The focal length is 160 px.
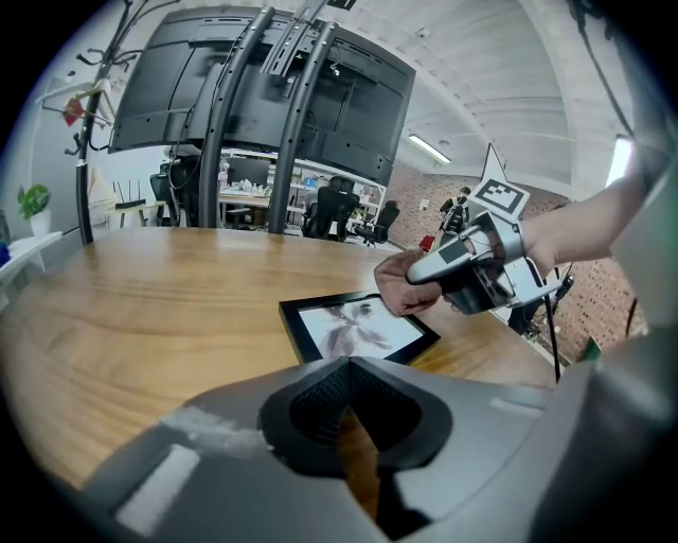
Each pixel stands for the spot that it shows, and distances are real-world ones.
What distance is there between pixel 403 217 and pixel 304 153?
4.483 meters

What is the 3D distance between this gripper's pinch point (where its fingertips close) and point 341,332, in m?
0.039

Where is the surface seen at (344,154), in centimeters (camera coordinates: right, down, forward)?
(0.8, -43.2, 49.1)

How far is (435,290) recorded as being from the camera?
178 millimetres

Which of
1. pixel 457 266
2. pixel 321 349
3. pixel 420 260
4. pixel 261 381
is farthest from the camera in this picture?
pixel 420 260

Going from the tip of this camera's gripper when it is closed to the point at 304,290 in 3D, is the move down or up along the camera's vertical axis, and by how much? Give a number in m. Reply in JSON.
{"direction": "up", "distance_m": 0.034}

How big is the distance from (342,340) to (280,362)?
0.057 m

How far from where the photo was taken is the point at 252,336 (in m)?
0.127

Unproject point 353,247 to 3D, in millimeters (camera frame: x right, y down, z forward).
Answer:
(33, -87, 489)

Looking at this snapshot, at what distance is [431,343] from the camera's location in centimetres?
16.2

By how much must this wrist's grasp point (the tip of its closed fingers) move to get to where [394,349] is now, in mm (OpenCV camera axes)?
(42, 18, 33)

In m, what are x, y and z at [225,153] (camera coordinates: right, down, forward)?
(-1.887, -1.969, 1.855)

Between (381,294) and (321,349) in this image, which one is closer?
(321,349)

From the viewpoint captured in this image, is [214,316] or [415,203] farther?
[415,203]

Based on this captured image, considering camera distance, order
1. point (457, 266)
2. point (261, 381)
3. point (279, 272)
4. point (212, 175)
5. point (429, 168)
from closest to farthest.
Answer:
point (261, 381) < point (457, 266) < point (279, 272) < point (212, 175) < point (429, 168)

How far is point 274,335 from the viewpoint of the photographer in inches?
5.36

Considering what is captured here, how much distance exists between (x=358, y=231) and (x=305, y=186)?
123.8 centimetres

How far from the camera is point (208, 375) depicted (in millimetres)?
83

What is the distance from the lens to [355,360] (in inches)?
3.89

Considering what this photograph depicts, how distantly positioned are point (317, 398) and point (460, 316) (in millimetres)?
292

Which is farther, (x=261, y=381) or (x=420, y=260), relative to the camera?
(x=420, y=260)

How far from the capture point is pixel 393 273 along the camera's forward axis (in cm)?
20.3

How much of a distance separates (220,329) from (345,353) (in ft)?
0.378

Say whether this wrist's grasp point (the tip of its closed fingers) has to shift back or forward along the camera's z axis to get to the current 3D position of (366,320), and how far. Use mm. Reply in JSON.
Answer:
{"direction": "forward", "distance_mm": 63}

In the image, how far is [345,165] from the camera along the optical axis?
0.512m

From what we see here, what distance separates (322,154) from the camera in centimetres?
46.9

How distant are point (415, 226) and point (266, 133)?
4.421 m
